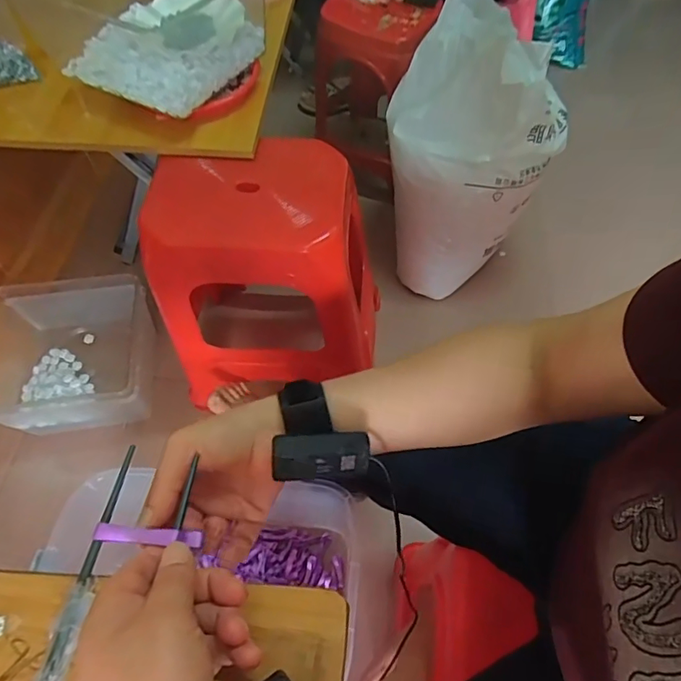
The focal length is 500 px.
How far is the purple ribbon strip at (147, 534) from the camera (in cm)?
32.3
